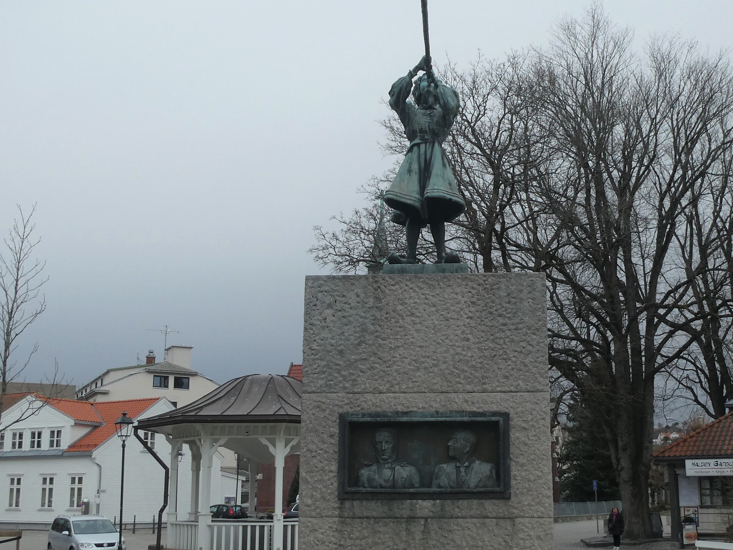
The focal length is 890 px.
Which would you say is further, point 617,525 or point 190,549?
point 617,525

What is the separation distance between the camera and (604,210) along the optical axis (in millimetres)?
26143

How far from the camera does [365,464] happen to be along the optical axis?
20.3 feet

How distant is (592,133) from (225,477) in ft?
99.1

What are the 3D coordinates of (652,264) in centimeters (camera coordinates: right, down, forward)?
(939, -35, 2897)

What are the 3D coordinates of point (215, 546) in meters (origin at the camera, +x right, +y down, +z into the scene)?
(-2.82, 5.10, 16.66)

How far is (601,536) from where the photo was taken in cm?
3260

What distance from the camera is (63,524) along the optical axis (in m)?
26.8

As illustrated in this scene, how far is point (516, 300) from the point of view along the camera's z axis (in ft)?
20.6

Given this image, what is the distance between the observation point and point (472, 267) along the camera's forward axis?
78.1 ft

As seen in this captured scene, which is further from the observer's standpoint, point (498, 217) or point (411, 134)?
point (498, 217)

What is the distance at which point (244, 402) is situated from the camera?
1729 cm

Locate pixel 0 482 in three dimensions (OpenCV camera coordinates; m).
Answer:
(-18.32, 10.42, 45.26)

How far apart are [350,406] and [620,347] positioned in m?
22.1

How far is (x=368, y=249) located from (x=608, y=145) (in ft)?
28.2

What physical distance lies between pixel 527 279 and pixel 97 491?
39725 millimetres

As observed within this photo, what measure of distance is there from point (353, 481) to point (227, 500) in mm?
42591

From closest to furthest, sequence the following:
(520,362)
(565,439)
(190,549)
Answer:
(520,362) → (190,549) → (565,439)

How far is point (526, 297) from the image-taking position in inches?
246

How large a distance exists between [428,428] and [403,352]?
56 centimetres

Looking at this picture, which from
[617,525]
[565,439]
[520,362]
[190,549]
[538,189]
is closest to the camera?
[520,362]

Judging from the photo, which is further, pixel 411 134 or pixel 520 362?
pixel 411 134

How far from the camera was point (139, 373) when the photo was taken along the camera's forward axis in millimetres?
57240
